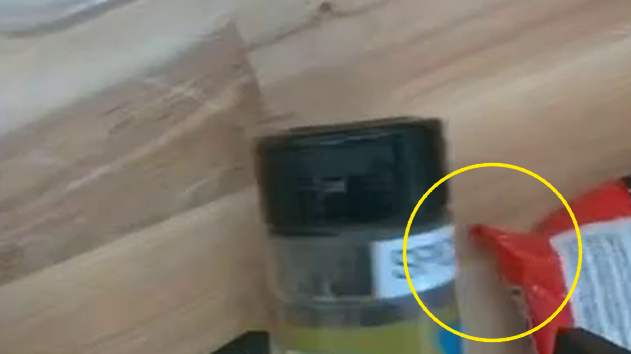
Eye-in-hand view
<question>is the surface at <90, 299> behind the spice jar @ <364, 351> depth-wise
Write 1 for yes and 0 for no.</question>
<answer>1</answer>
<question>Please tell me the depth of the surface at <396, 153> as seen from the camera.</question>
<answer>About 12.9 centimetres from the camera.</answer>
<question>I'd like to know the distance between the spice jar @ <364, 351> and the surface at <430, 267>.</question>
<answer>~2.1 centimetres</answer>
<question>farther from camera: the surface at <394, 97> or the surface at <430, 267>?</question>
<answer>The surface at <394, 97> is further away.</answer>
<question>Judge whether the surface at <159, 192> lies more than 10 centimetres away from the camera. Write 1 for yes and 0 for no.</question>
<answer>1</answer>
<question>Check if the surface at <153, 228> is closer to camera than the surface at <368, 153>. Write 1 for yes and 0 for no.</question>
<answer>0</answer>
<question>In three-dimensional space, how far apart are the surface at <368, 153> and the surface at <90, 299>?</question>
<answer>roughly 8.7 centimetres</answer>
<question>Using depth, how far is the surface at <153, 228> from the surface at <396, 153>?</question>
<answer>roughly 7.2 centimetres</answer>
